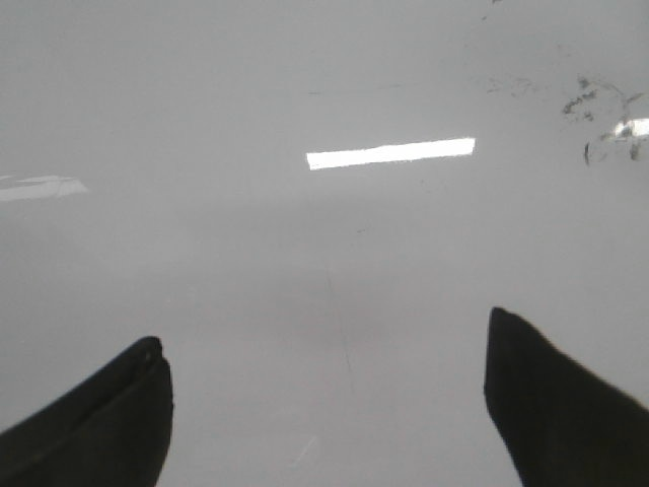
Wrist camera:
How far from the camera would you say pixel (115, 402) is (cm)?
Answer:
8.8
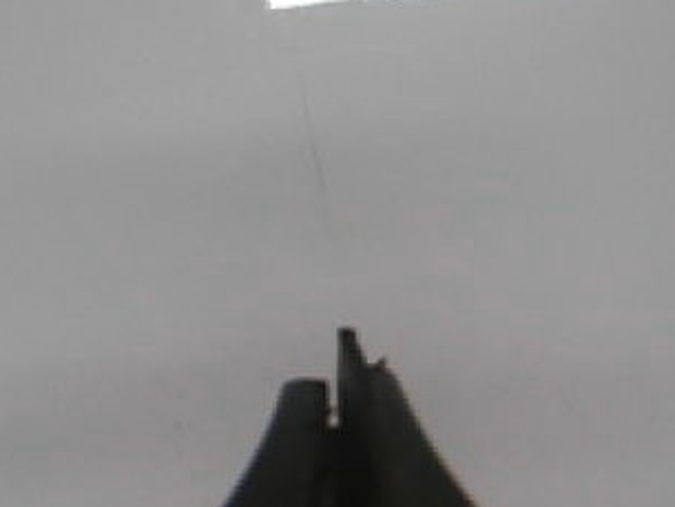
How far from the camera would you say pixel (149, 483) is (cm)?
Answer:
33.7
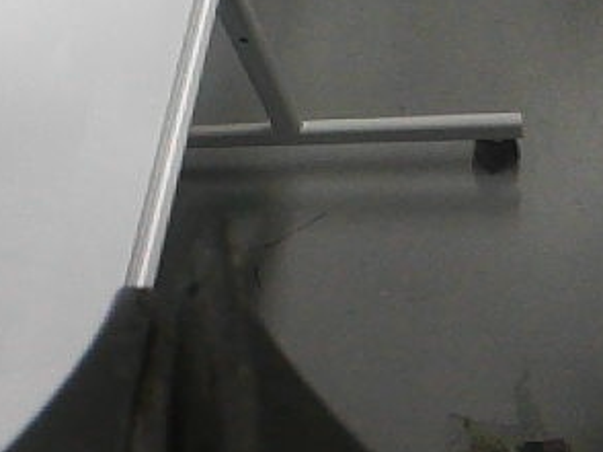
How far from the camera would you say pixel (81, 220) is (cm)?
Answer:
53.0
